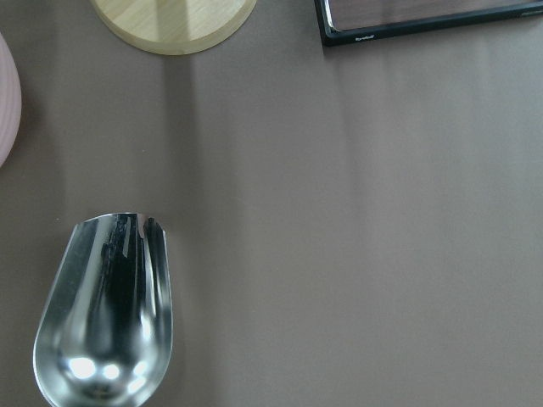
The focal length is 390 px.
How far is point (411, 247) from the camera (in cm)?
32.6
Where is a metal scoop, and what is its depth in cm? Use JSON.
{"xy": [103, 345], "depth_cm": 28.0}
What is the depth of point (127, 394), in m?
0.281
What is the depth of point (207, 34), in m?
0.323
